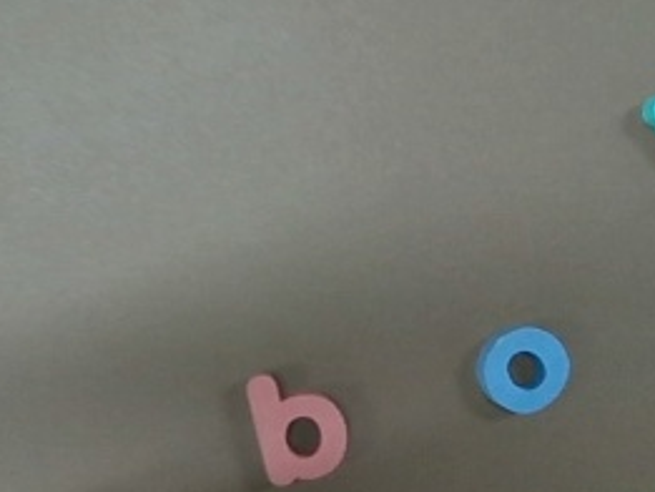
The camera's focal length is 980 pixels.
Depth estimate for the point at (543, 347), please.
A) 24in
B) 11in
B) 11in
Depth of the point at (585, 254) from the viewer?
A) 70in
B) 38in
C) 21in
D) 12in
D) 12in
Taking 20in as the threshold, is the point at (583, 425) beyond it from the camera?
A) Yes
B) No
B) No
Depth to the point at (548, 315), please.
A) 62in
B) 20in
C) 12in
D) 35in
C) 12in
